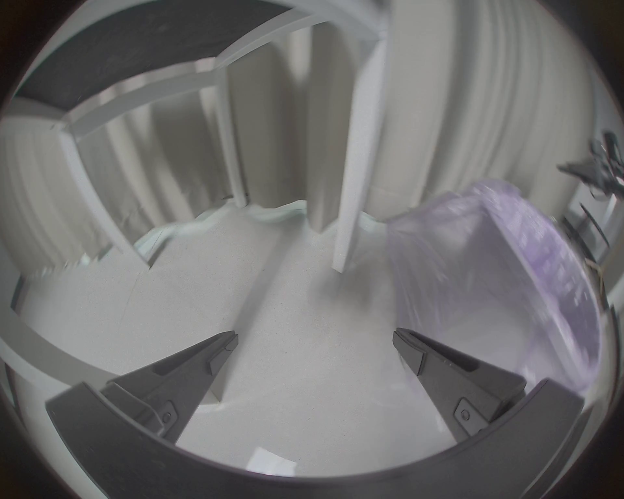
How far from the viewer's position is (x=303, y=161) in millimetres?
387

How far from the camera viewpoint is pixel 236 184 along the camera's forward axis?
0.453 metres

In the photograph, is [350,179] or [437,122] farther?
[437,122]

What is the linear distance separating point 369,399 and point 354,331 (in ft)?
0.366

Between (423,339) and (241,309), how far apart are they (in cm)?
29.4

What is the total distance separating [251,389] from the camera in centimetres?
20.0

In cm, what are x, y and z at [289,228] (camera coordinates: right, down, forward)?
(-5.6, -5.5, 43.7)

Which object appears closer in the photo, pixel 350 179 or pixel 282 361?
pixel 350 179

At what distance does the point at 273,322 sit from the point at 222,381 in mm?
130

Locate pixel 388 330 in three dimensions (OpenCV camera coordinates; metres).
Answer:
(0.135, 0.141, 0.260)

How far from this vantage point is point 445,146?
302mm

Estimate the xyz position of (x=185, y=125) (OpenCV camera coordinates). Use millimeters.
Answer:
(-302, -300, 287)

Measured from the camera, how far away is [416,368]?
0.061 metres

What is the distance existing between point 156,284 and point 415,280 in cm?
59.9

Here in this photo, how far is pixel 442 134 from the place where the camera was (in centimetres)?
29.4

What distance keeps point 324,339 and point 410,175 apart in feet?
1.256

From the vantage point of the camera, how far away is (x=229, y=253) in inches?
14.86

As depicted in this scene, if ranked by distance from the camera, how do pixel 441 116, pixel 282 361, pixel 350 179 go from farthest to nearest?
pixel 441 116 > pixel 282 361 > pixel 350 179

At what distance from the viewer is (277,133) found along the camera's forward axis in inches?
12.65

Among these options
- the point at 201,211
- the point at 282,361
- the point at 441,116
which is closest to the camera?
the point at 282,361

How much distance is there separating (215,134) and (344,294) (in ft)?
1.677

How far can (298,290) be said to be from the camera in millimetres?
316
